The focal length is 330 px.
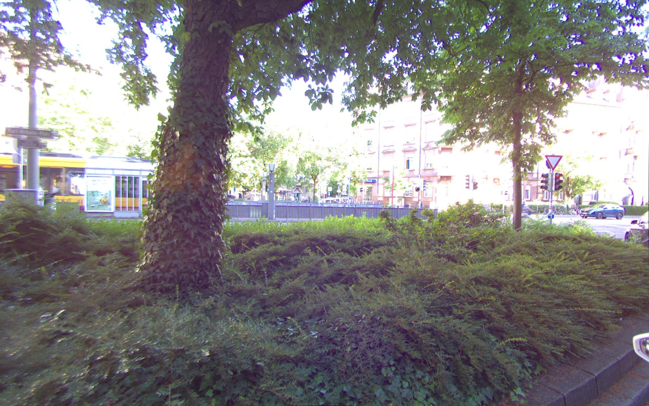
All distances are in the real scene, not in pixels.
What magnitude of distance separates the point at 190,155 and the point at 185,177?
0.71ft

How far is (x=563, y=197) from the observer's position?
147 ft

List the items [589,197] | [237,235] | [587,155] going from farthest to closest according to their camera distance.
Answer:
[589,197]
[587,155]
[237,235]

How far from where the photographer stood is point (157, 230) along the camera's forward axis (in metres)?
3.31

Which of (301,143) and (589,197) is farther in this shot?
(589,197)

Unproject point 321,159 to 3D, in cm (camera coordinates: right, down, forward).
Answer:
(-55, -468, 3555)

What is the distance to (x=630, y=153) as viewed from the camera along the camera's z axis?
51453mm

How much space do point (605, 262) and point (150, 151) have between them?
20.4ft

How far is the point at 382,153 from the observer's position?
50710mm

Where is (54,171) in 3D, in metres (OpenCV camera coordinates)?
(-15.48, -1.88, 18.90)

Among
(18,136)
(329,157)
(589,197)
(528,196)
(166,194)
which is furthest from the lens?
(589,197)

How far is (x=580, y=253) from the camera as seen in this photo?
16.5 feet

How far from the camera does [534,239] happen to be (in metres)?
6.75

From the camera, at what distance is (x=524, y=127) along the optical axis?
33.3ft

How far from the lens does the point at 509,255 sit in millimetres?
4543

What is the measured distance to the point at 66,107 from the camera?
32.4 meters

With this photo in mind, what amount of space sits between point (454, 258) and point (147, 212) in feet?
12.9

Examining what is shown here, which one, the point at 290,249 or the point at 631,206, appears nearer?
the point at 290,249

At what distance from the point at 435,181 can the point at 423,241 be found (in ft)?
137

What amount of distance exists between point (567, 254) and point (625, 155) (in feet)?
203

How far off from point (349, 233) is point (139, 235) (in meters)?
3.29

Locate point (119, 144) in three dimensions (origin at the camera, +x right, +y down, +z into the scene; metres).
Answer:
(-20.84, -5.87, 33.37)

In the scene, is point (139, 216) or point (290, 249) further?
point (290, 249)
